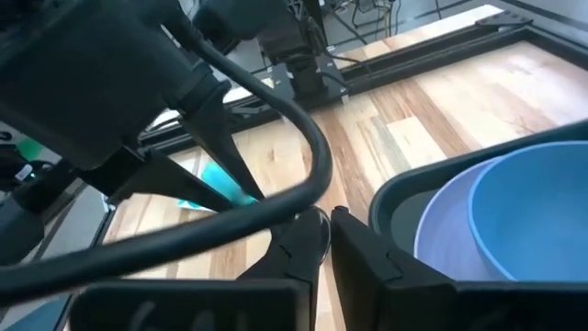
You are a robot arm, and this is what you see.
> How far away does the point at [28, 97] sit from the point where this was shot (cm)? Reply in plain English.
The z-distance from the camera to the point at [28, 97] is 7.6cm.
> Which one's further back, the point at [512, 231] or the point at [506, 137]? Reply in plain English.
Measured from the camera, the farther of the point at [512, 231] and the point at [506, 137] is the point at [506, 137].
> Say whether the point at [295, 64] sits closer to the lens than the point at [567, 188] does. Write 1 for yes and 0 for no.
0
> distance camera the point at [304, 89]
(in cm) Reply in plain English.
Relative to the camera, the point at [304, 89] sits at a depth of 51.0cm.
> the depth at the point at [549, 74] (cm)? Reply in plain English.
From the viewpoint of this photo, the point at [549, 74] is 41.5cm away.
